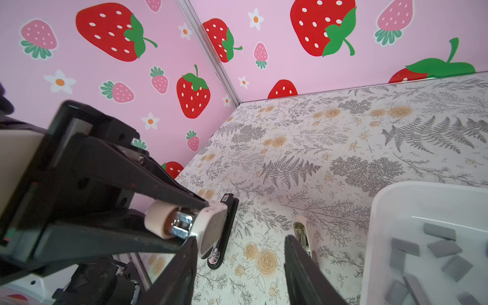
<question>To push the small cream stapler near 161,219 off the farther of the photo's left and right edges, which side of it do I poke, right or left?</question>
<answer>left</answer>
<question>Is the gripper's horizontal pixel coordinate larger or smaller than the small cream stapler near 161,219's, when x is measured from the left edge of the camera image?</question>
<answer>larger</answer>
